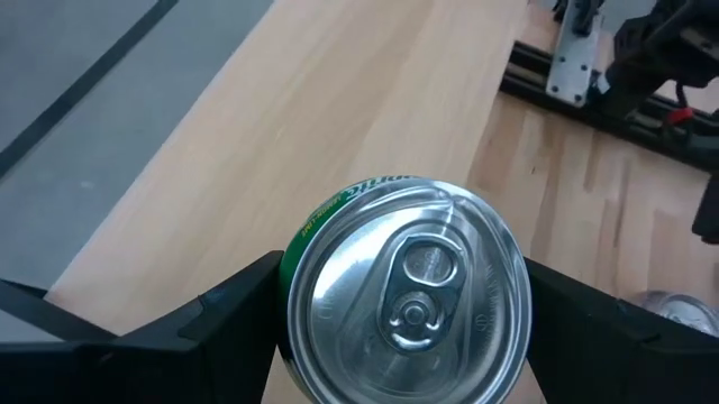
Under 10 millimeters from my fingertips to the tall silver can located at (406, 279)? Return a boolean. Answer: False
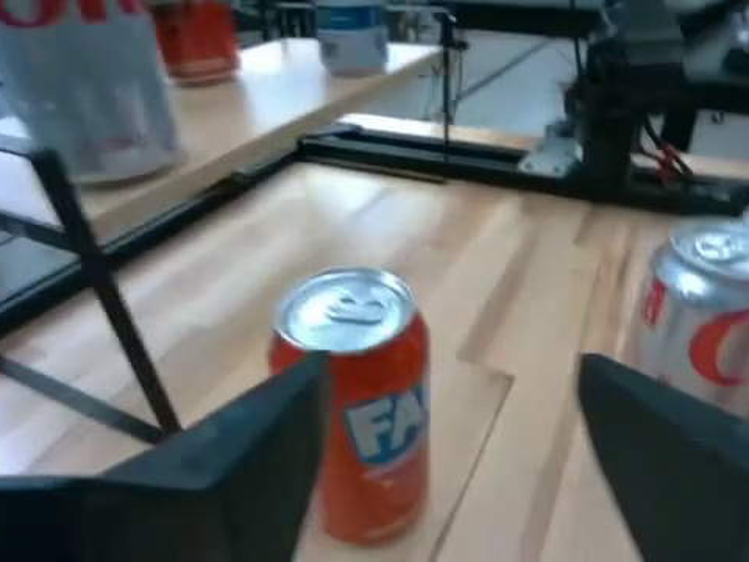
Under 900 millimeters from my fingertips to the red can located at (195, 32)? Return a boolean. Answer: True
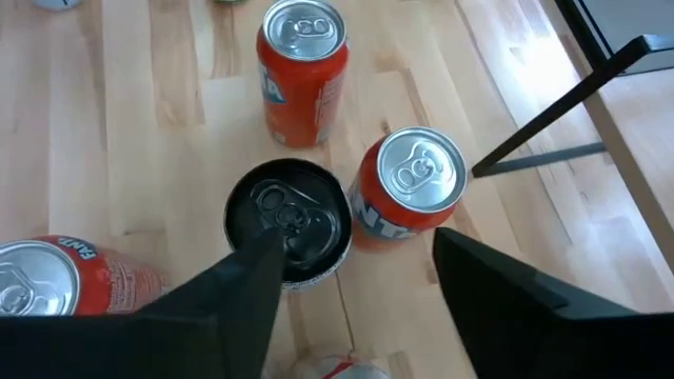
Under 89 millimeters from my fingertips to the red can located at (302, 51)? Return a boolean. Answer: False
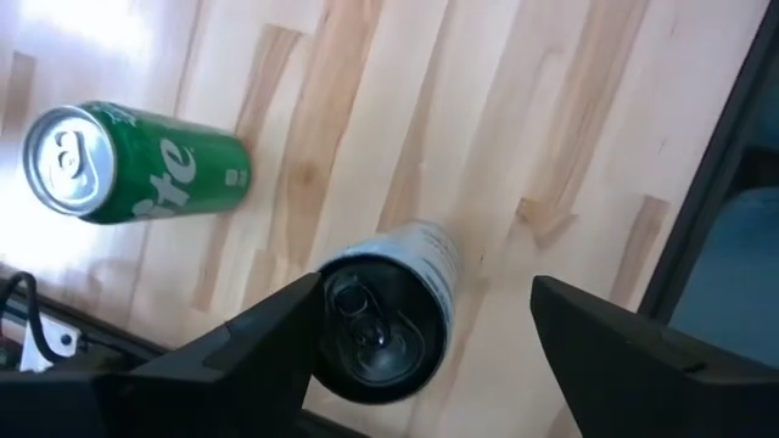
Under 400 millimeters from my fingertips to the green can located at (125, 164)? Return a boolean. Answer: True
